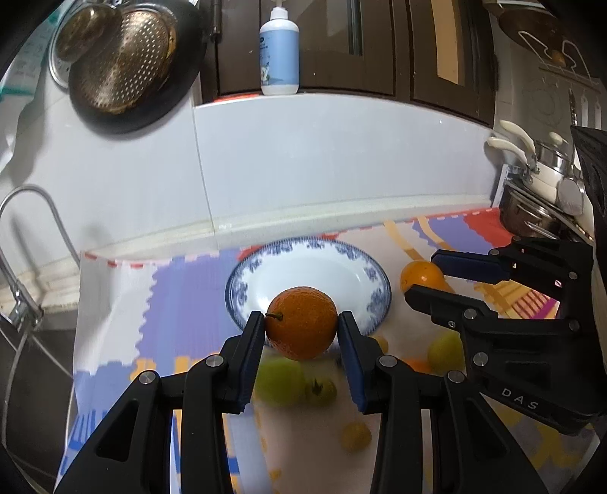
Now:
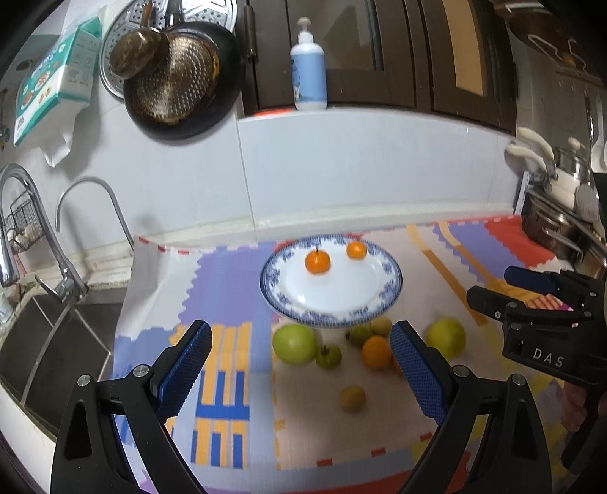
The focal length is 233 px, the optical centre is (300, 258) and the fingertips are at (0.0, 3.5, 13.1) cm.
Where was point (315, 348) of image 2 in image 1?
[305, 384]
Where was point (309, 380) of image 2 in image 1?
[302, 422]
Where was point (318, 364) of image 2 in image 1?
[310, 402]
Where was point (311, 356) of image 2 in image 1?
[300, 394]
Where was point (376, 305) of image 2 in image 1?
[366, 321]
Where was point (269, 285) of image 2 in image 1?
[237, 303]
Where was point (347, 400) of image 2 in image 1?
[351, 441]
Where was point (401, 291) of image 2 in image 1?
[392, 301]
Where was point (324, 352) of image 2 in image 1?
[316, 387]
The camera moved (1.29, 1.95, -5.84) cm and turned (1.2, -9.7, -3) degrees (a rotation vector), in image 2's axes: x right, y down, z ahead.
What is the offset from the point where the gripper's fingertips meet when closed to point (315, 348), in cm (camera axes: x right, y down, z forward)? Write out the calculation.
In image 1: (305, 384)
Lens distortion: too large to triangulate
Depth ≈ 23.5 cm
Right of the camera ≈ 1.6 cm
Down from the camera ≈ 9.6 cm
Offset = (right, down, depth) − fingertips = (1.6, 9.6, 23.5) − (0.0, 3.5, 13.1) = (1.6, 6.1, 10.4) cm
Between the fingers? no
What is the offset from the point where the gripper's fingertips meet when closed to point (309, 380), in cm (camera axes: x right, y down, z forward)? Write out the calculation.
In image 1: (302, 422)
Lens distortion: too large to triangulate
Depth ≈ 23.1 cm
Right of the camera ≈ 1.0 cm
Down from the camera ≈ 13.5 cm
Offset = (right, down, depth) − fingertips = (1.0, 13.5, 23.1) − (0.0, 3.5, 13.1) = (1.0, 10.0, 10.0) cm
Between the fingers? no
